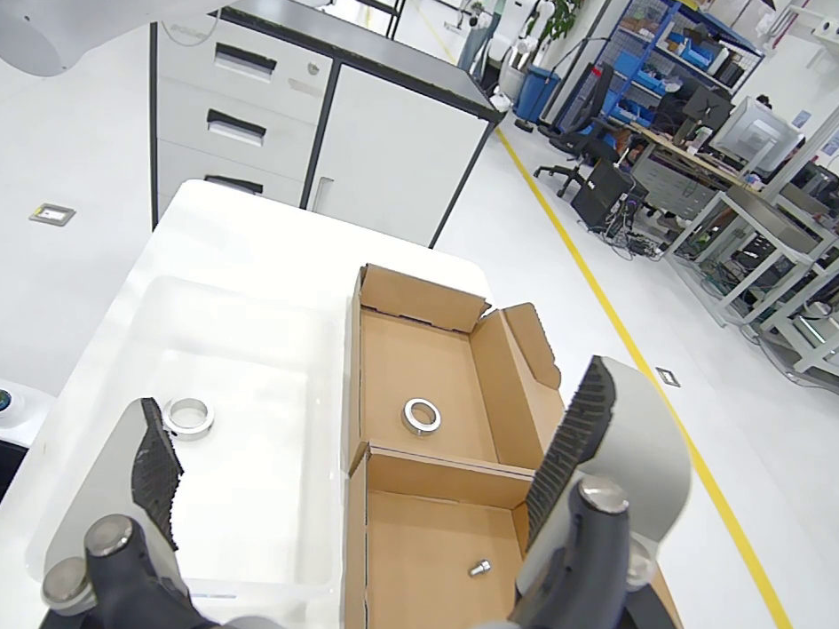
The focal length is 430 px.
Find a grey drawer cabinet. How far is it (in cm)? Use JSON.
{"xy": [251, 126], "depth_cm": 98.2}
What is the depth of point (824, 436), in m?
2.551
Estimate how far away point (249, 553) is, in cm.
38.2
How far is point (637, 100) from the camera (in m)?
4.044
